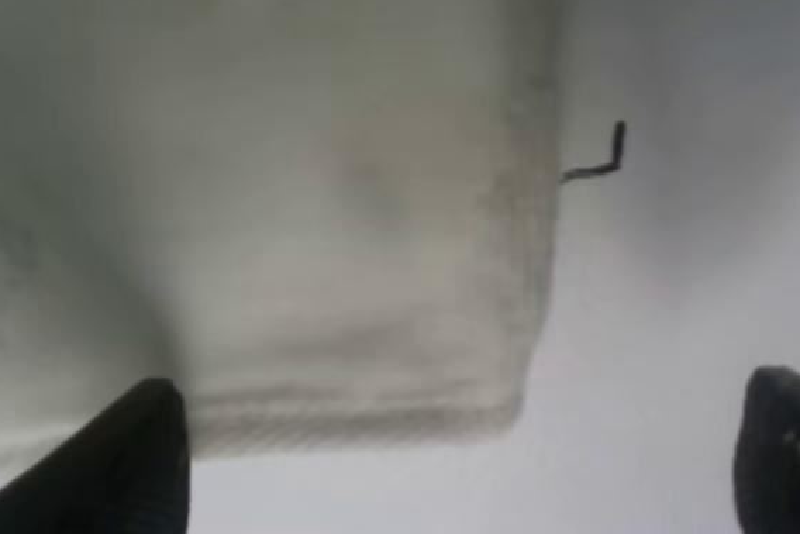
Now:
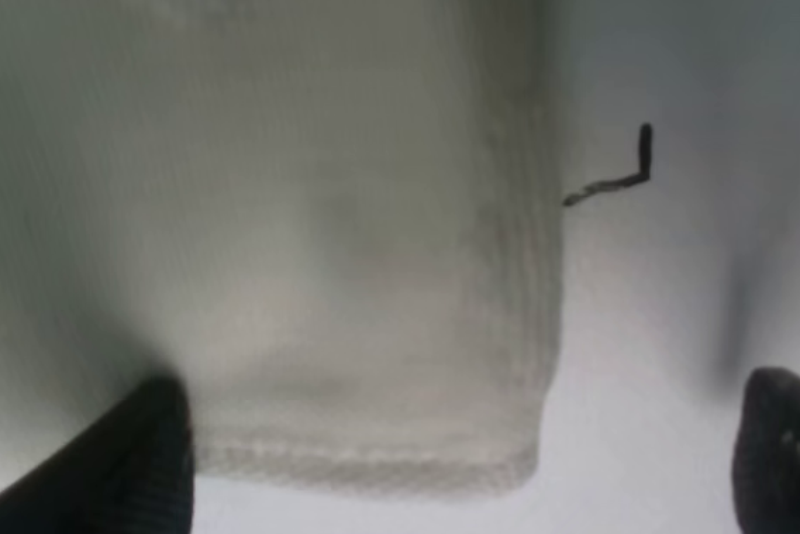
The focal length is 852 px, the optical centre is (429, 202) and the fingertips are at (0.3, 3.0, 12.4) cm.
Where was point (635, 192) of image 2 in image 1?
[607, 179]
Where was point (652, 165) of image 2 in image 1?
[623, 156]
